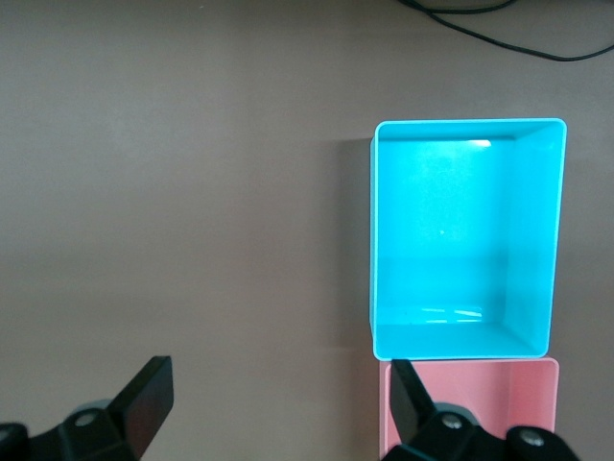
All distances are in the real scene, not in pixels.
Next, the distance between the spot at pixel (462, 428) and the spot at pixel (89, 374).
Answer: 69.1 cm
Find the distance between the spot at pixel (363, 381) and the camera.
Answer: 61.7 cm
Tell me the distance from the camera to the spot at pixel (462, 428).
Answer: 10.1 cm
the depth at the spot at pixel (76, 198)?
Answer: 58.3 cm
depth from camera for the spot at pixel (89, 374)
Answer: 62.2 cm
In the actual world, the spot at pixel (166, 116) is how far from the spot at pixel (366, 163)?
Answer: 31.5 cm
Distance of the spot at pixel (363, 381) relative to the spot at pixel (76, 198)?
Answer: 55.0 cm
